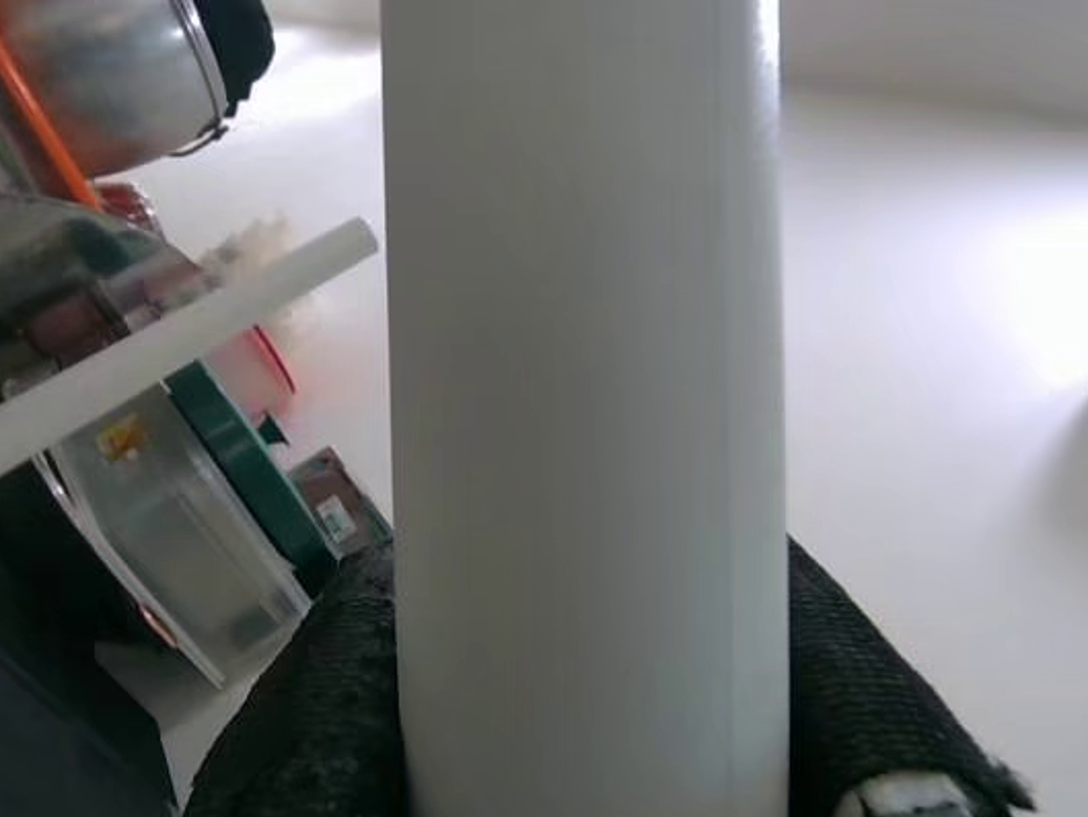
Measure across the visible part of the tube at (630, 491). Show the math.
True size ≈ 2.9 cm
Edge pixels: (395, 498), (783, 488)
Size in the image = sqrt((783 - 395)^2 + (498 - 488)^2) = 388 px
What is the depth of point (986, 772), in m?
0.05
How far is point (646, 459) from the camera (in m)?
0.06
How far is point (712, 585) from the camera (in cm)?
5.8
